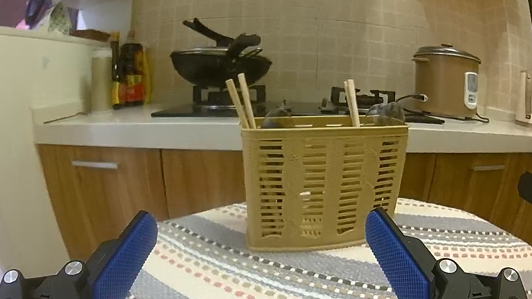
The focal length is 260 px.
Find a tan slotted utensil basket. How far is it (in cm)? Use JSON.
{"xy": [316, 176], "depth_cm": 25.8}
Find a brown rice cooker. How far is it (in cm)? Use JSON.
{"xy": [446, 73], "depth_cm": 68.4}
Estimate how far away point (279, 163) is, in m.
0.26
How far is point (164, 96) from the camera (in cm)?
105.4
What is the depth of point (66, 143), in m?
0.49
